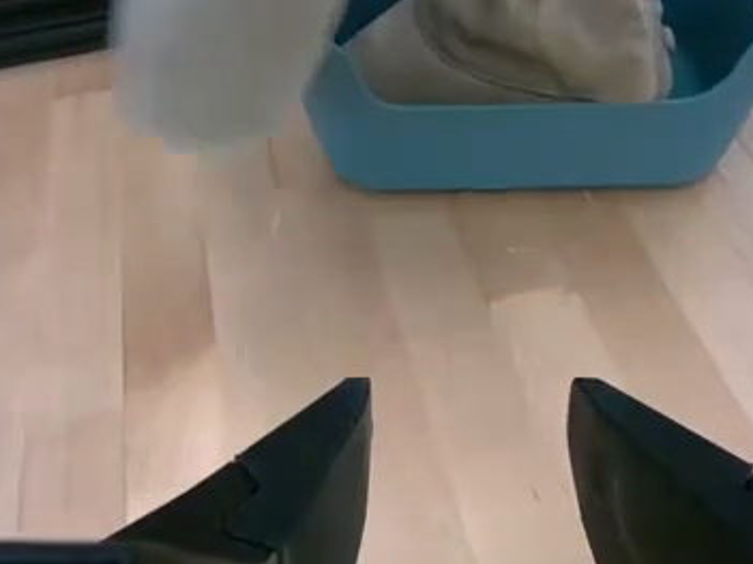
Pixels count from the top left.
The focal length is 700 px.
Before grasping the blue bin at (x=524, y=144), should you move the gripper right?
yes
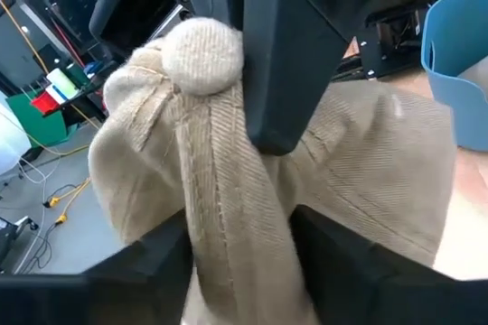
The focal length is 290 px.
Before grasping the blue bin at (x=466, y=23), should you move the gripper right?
yes
